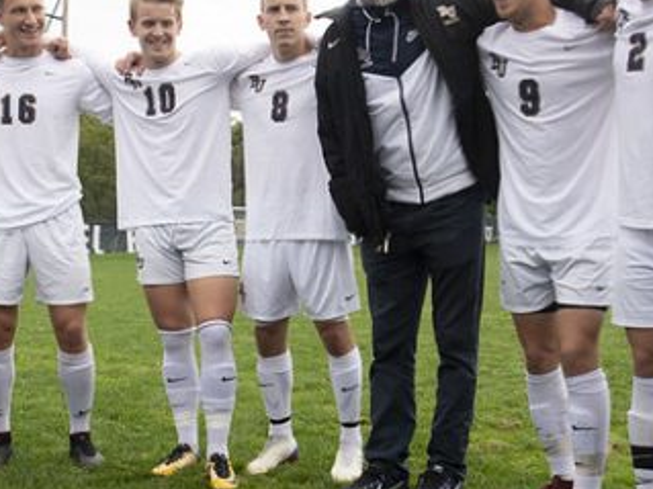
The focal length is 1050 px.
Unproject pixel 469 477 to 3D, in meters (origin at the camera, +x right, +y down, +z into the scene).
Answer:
(0.86, 1.40, 6.36)

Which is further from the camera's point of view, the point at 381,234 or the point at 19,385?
the point at 19,385

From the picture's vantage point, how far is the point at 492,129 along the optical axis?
5.70 metres

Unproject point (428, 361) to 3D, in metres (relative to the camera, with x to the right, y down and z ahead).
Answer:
(1.10, 1.25, 11.37)

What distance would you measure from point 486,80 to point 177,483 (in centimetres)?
290

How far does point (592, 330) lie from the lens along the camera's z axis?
17.0 ft

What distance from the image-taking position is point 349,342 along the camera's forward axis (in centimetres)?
665

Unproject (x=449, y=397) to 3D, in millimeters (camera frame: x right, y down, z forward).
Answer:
(664, 833, 5745)

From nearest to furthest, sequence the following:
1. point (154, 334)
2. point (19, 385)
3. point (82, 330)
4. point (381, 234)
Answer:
1. point (381, 234)
2. point (82, 330)
3. point (19, 385)
4. point (154, 334)

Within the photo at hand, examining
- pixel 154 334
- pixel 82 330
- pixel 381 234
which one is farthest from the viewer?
pixel 154 334

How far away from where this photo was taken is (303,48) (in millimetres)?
6418

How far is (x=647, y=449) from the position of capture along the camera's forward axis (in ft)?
16.1

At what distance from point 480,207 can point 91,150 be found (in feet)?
202

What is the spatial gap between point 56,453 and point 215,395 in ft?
4.67

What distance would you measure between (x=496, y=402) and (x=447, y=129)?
3.94 m

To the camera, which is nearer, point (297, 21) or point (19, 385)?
point (297, 21)

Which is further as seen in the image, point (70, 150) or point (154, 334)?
point (154, 334)

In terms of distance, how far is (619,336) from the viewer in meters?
13.6

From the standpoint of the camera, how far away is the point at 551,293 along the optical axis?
17.9 ft

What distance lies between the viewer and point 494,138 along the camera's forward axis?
571 cm

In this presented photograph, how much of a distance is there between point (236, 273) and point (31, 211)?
1.36 m

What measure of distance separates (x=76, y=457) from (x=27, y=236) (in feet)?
4.82

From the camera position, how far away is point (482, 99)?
5642 millimetres
